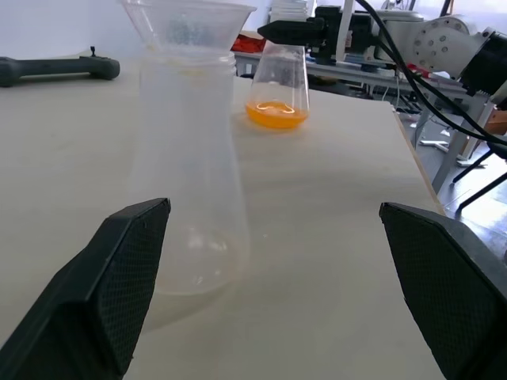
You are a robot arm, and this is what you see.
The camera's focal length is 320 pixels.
Q: If the image were spun a whole turn in its own plane, would the funnel lie to the right or left of the orange liquid?
(A) left (B) right
A: A
Q: In an unmirrored copy of the camera image, which side of the funnel would the orange liquid appear on: right or left?
(A) right (B) left
A: A
